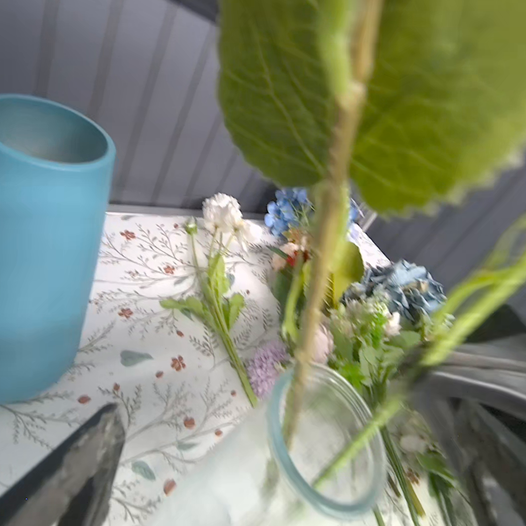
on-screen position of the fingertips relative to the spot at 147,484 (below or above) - above
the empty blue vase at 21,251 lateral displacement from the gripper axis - left 15.4 centimetres
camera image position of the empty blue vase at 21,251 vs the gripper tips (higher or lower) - higher
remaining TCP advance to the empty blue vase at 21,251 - 11.1 centimetres
